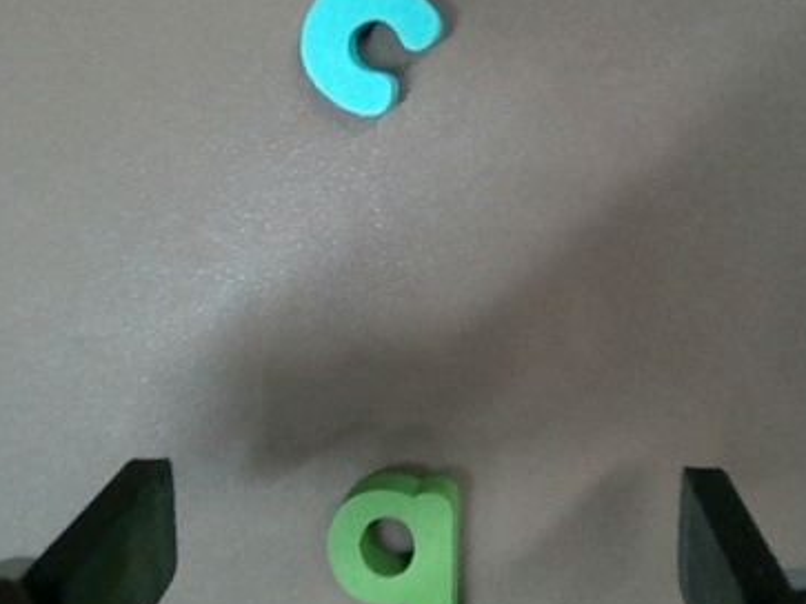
The lateral move that lines the hand up with the small green letter at <422, 582> is 0.1 cm left.
